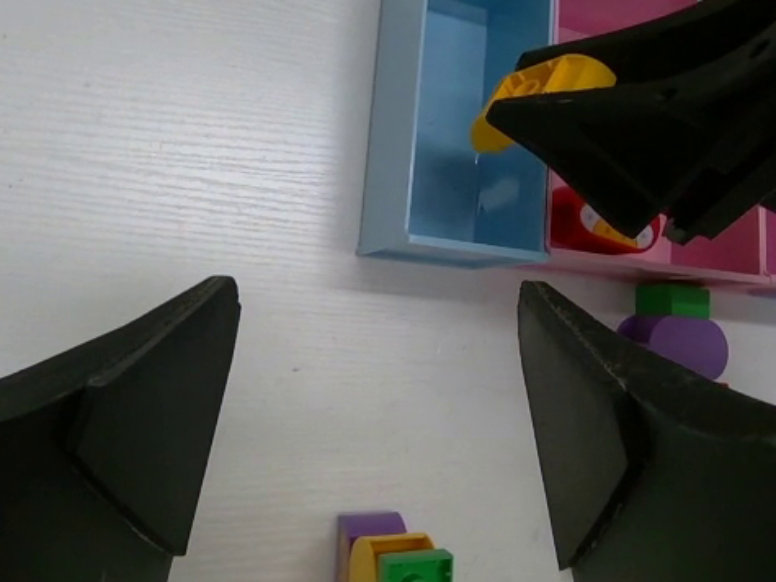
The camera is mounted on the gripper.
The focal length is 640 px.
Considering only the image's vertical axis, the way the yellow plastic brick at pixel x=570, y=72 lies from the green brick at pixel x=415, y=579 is up.
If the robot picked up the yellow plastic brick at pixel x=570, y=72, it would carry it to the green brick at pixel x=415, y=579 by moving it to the left in the frame.
